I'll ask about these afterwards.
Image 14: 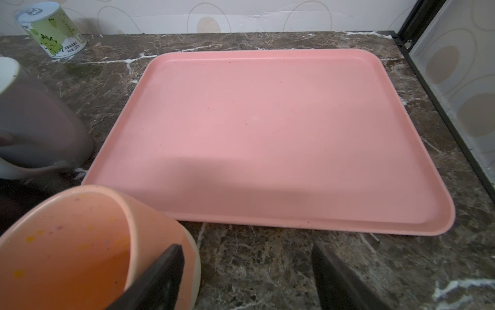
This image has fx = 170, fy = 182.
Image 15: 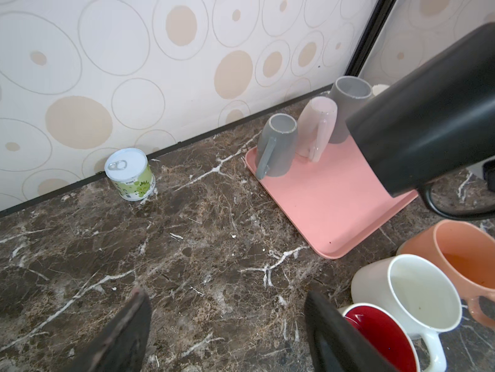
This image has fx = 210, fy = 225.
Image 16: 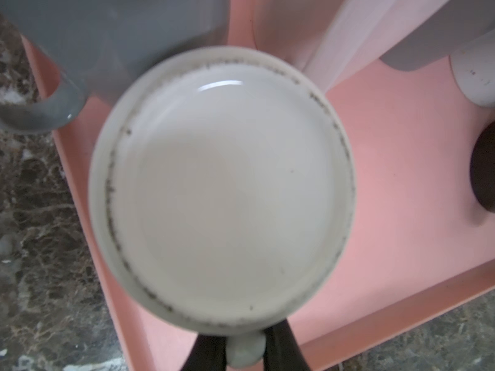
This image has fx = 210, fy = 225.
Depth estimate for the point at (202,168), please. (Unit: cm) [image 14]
The camera is 20.6 cm from the point at (202,168).
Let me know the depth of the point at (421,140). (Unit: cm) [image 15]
15.8 cm from the camera.
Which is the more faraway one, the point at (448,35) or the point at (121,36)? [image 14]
The point at (121,36), it's more distant.
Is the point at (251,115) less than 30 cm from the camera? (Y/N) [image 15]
N
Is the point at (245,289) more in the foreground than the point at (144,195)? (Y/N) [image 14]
Y
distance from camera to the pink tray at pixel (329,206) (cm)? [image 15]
Close to 42.7 cm.
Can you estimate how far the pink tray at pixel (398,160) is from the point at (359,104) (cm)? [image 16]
Looks like 5.3 cm.
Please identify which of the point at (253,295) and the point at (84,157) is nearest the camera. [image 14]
It's the point at (253,295).
